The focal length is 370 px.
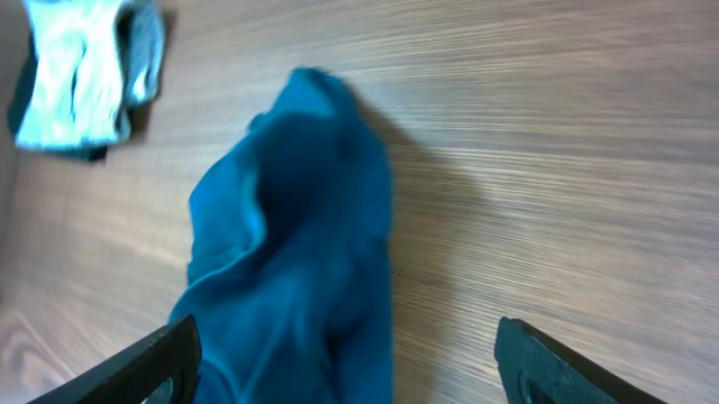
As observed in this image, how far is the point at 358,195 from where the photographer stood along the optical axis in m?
0.26

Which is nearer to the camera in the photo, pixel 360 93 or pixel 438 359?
pixel 438 359

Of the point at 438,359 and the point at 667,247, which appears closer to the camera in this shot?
the point at 667,247

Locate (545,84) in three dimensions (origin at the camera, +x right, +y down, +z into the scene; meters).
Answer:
(0.123, -0.076, 0.236)

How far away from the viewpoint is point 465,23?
10.61 inches

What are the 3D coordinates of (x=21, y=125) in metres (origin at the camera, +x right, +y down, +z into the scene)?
(-0.513, -0.116, 0.554)

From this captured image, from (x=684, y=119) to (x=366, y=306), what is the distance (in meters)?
0.22

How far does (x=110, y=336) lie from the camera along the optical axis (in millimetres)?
468

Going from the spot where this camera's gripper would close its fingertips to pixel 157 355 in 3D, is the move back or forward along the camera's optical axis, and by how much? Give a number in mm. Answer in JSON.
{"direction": "back", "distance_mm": 21}

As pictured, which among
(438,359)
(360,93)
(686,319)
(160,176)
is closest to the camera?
(686,319)

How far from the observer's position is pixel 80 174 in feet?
1.87

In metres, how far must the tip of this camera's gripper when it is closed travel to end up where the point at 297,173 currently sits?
0.15

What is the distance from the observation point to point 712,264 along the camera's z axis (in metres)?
0.18

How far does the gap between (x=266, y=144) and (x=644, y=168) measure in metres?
0.22

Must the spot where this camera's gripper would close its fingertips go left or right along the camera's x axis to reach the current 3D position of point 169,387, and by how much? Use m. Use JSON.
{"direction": "left", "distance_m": 0.041}

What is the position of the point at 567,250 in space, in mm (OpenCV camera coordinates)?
(128, 30, 218)

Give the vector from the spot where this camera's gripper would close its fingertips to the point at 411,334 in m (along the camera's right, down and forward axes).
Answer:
(0.040, 0.062, 0.167)

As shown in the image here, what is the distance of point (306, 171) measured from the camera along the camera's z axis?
0.24 metres

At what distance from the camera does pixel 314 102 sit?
0.28m

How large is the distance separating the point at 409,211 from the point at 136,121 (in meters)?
0.43

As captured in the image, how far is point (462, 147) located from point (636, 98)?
10.3 cm

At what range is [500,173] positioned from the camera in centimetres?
24.4

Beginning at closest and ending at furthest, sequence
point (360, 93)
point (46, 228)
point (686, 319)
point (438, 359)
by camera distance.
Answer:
point (686, 319) → point (438, 359) → point (360, 93) → point (46, 228)

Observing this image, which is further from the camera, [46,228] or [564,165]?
[46,228]

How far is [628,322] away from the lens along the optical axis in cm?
19.9

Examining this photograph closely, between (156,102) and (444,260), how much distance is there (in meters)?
0.43

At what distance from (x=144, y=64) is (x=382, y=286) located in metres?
0.44
